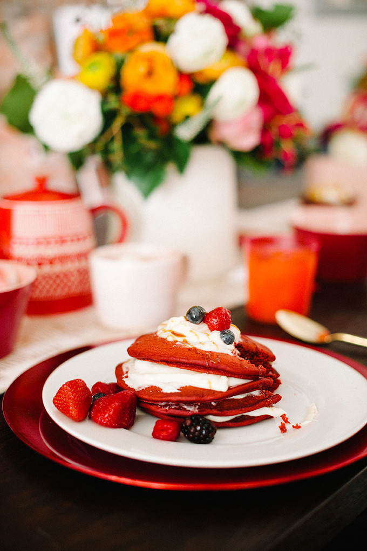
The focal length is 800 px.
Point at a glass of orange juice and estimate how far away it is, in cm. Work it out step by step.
Position in the image: (279, 275)
Opposite edges: (265, 322), (292, 234)
Size in pixels = sqrt((292 - 265)^2 + (322 - 234)^2) = 92 px
Physical size: about 9.8 cm
Depth = focal length * physical size / size in pixels = 800 * 9.8 / 92 = 85.2 cm
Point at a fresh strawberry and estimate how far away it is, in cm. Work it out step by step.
Position in the image: (115, 410)
Opposite edges: (89, 415), (136, 405)
Size in pixels = sqrt((136 - 89)^2 + (415 - 405)^2) = 48 px
Physical size: about 3.4 cm
Depth = focal length * physical size / size in pixels = 800 * 3.4 / 48 = 56.7 cm
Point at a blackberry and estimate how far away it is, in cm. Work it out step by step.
Position in the image: (198, 429)
Opposite edges: (182, 424), (214, 434)
Size in pixels = sqrt((214 - 182)^2 + (434 - 424)^2) = 34 px
Physical size: about 2.4 cm
Depth = focal length * physical size / size in pixels = 800 * 2.4 / 34 = 56.5 cm
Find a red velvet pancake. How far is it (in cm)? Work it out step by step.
Position in the image: (208, 362)
Opposite edges: (115, 371), (277, 385)
Size in pixels = sqrt((277 - 115)^2 + (385 - 371)^2) = 163 px
Physical size: about 12.3 cm
Depth = focal length * physical size / size in pixels = 800 * 12.3 / 163 = 60.4 cm
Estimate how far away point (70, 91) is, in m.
0.85
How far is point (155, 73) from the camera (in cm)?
84.2
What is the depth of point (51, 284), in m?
0.85
